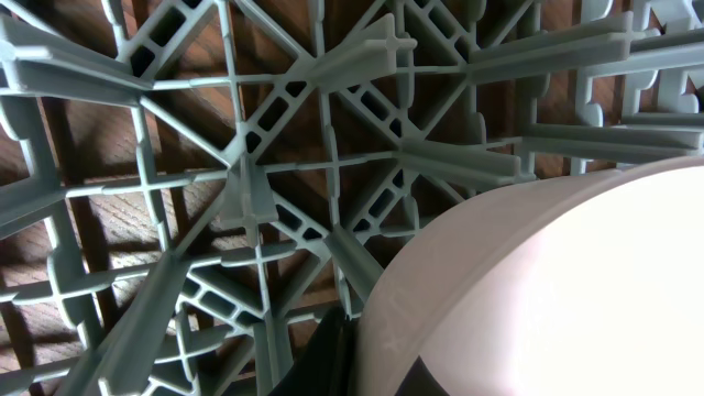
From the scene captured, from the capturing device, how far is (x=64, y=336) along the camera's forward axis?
151 mm

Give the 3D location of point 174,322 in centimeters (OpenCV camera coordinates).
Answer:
(-8.1, 5.5, 15.8)

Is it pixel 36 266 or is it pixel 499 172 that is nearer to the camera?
pixel 499 172

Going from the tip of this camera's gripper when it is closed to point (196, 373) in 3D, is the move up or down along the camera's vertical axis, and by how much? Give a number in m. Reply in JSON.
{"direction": "down", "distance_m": 0.049}

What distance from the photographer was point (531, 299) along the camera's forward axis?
0.116 meters

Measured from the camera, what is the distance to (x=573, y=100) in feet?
0.649

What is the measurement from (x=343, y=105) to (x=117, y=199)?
101mm

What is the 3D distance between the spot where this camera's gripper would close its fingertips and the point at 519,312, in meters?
0.060

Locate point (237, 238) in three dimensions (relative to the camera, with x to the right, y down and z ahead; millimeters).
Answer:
(-53, 18, 159)

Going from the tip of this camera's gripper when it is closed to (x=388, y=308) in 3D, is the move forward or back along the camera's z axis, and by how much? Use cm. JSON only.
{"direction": "back", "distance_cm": 2.0}

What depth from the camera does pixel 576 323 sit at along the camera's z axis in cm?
11.9

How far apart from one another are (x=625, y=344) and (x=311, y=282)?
0.125 metres

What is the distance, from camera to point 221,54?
5.62 inches

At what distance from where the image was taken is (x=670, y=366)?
0.113 metres

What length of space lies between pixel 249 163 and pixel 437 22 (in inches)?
4.15

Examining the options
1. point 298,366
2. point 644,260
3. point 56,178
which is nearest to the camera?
point 298,366

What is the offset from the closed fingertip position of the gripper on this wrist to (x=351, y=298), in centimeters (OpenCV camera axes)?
(-0.1, 1.7, 8.5)

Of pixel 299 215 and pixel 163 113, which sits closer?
pixel 163 113

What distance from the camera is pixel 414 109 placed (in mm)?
173

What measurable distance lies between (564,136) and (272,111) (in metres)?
0.143

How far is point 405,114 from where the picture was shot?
0.165 metres

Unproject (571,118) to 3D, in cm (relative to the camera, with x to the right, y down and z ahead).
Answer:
(12.2, -4.5, 20.0)

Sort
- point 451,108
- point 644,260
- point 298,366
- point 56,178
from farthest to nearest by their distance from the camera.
point 451,108
point 56,178
point 644,260
point 298,366

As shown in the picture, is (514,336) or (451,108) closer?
(514,336)

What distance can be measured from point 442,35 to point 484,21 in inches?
1.14

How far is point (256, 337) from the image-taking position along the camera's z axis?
0.164 meters
